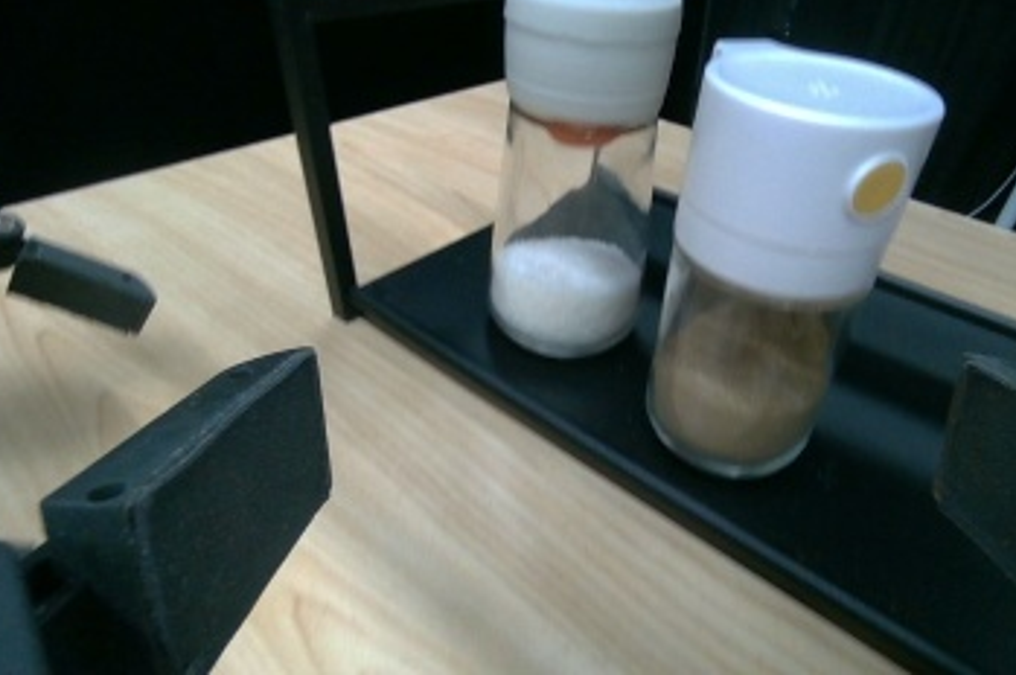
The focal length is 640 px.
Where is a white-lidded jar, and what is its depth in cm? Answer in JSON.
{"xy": [592, 27], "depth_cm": 18.5}
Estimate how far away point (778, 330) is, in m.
0.175
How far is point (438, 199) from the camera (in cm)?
40.0
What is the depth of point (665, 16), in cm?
19.2
